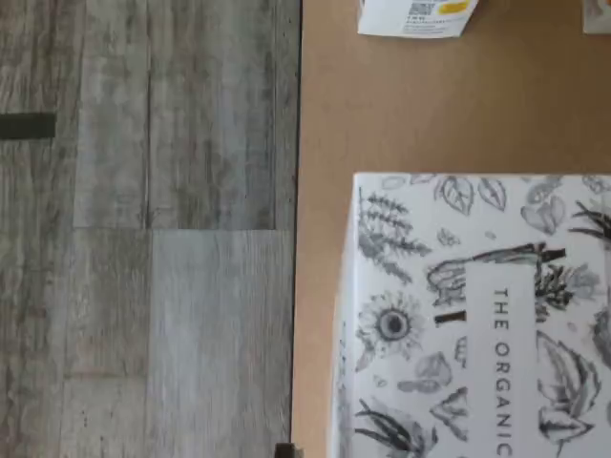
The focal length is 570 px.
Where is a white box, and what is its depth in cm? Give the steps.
Position in the image: (389, 18)
Endpoints: (359, 19), (468, 19)
Size in pixels = 468 - 359 = 109 px
Physical size ~ 5.7 cm
Distance = focal length * physical size / size in pixels = 570 * 5.7 / 109 = 29.8 cm
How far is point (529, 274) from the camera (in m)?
0.125
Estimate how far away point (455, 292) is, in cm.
12.5
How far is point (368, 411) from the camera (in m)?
0.124
